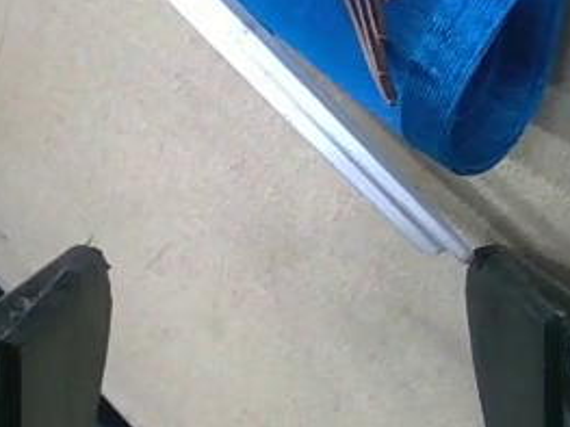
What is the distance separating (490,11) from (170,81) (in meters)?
0.11

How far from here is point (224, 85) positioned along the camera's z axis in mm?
185

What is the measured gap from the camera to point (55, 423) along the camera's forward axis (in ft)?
0.38

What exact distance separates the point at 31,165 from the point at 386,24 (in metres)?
0.16

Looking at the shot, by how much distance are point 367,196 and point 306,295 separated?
3.7 cm

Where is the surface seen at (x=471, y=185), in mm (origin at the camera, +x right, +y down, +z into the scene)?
(30, -5, 150)

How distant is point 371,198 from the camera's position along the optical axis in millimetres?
161

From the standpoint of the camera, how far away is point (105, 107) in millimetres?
220

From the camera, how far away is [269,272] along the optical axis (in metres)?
0.20

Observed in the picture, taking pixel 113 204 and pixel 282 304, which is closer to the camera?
pixel 282 304

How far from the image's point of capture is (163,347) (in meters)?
0.24

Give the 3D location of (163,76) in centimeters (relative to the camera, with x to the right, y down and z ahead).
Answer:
(-2.6, -2.9, 19.9)

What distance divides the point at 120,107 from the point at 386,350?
0.08 metres

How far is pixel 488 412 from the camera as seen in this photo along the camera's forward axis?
0.14 m

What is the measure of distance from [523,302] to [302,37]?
0.180ft

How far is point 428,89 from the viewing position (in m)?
0.11

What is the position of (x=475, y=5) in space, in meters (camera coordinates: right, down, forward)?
(0.021, -0.023, 0.103)

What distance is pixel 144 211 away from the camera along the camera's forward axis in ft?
0.74

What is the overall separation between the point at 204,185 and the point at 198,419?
2.82 inches
